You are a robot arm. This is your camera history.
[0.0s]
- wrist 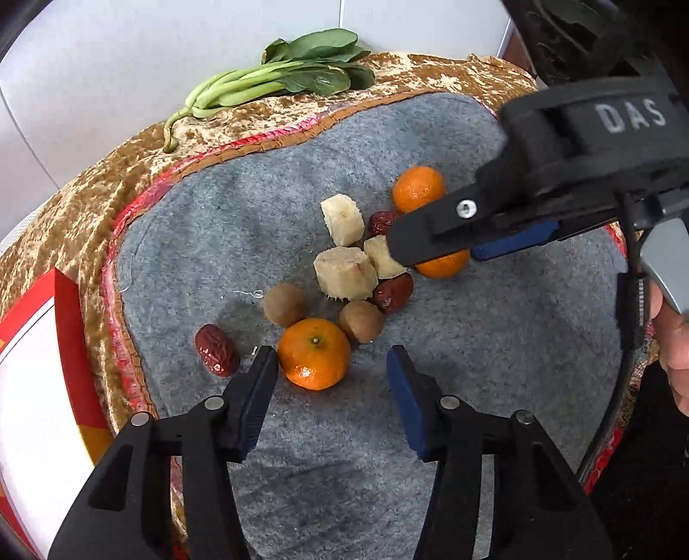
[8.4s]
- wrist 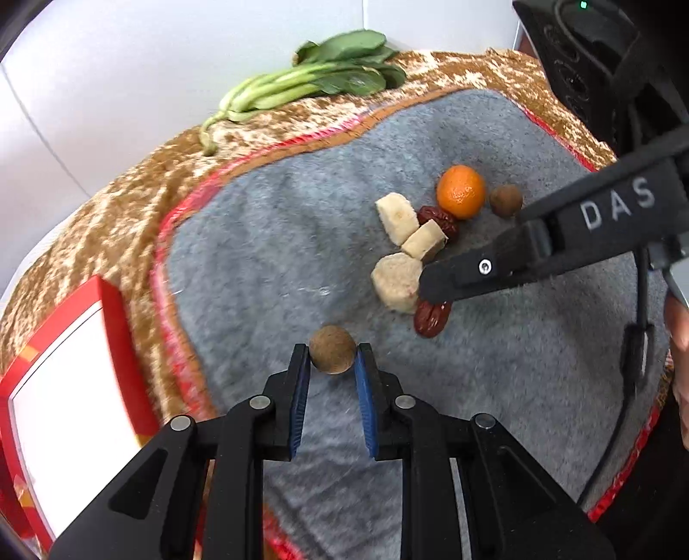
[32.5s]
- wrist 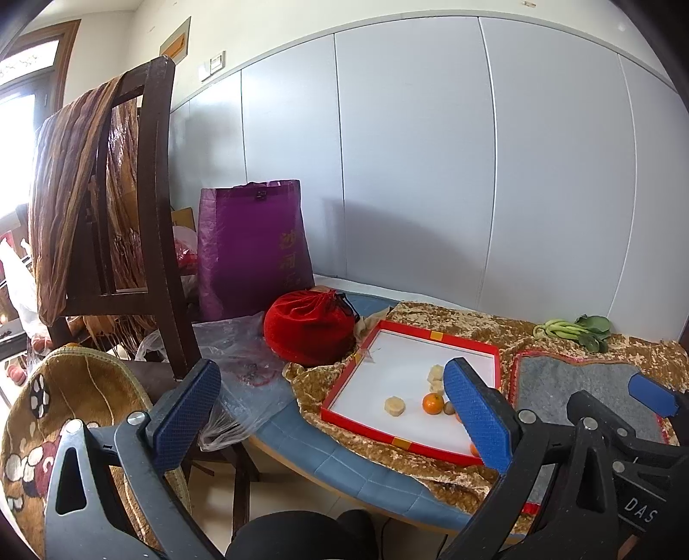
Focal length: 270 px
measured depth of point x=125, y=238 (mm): 365
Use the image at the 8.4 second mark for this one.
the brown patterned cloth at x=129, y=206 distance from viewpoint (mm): 180
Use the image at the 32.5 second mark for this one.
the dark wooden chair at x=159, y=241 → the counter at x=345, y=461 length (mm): 374
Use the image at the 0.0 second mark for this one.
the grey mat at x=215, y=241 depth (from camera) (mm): 146
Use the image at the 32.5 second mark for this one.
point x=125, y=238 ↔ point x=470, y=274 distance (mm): 748
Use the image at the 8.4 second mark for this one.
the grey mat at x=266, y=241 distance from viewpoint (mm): 154
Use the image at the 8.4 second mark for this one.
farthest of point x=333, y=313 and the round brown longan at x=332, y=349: point x=333, y=313
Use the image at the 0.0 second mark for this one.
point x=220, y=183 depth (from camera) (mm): 155
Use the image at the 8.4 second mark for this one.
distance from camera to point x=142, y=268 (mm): 152
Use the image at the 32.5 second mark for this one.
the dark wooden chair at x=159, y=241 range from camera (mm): 284
